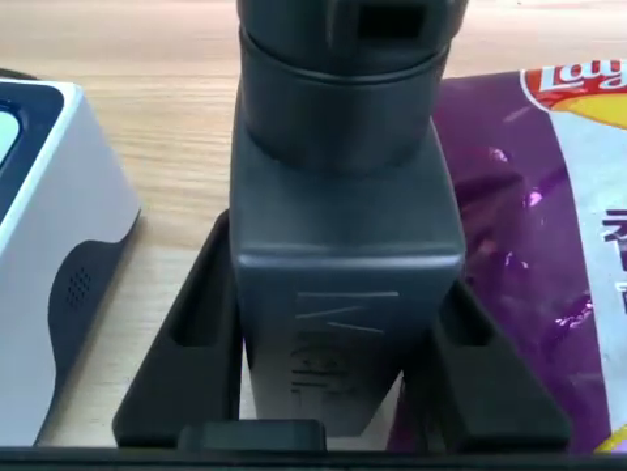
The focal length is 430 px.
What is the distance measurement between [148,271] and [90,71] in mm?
181

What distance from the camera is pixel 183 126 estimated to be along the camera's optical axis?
0.25m

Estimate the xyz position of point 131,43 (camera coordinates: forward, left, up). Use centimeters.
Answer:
(30.5, 13.5, 14.2)

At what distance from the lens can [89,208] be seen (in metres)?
0.15

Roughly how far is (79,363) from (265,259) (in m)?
0.13

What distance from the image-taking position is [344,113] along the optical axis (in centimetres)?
6.3

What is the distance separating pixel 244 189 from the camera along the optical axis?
7.1 cm

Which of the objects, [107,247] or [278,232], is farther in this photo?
[107,247]

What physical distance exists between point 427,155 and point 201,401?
0.06m

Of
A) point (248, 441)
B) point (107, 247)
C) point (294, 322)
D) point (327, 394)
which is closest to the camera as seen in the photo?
point (248, 441)

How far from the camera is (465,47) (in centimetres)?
30.6

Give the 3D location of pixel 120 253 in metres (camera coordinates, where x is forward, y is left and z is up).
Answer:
(0.178, 0.083, -0.008)

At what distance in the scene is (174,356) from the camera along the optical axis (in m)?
0.07

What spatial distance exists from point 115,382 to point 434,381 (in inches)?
4.79

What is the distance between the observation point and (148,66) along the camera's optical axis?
0.29 meters

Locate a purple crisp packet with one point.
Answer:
(601, 262)

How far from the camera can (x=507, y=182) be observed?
13.9cm

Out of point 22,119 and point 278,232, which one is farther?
point 22,119
